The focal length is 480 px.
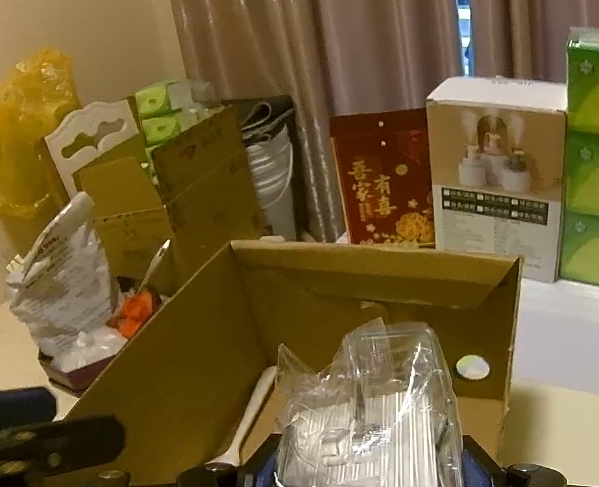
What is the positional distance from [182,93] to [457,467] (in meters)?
1.276

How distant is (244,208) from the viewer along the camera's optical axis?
4.310 ft

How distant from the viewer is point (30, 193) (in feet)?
3.989

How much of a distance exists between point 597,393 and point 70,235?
95.9cm

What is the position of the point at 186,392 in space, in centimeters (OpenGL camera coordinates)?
(-7.8, -9.7, -31.0)

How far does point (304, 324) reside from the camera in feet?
1.185

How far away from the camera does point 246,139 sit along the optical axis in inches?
52.31

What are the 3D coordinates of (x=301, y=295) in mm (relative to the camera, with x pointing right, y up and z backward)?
(1, -37, -347)

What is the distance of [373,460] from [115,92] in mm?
1773

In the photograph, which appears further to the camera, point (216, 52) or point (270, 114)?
point (216, 52)

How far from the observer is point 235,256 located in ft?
1.157

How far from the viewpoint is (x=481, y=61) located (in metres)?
1.178

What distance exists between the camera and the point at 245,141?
1331 millimetres

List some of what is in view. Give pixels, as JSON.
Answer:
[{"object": "clear plastic case", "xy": [372, 452]}]

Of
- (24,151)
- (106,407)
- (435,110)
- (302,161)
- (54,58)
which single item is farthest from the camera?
(302,161)

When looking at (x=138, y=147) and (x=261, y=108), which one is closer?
(x=138, y=147)

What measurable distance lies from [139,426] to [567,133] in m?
0.394

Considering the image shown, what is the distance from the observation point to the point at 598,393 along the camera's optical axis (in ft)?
0.992
